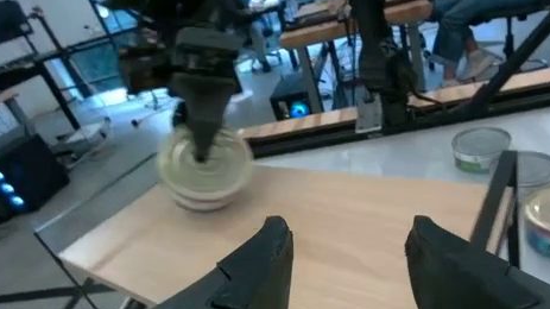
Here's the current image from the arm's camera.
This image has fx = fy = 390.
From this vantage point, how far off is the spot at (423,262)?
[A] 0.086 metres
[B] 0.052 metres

[A] 0.086 metres

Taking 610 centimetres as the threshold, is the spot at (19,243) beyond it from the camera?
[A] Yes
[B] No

[B] No

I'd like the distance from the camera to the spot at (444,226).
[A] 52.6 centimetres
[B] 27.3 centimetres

[B] 27.3 centimetres

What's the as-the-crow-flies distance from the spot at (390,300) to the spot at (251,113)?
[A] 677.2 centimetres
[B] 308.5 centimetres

[B] 308.5 centimetres

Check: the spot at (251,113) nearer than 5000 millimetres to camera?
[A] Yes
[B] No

[A] Yes

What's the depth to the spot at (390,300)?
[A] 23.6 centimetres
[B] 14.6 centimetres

[A] 23.6 centimetres

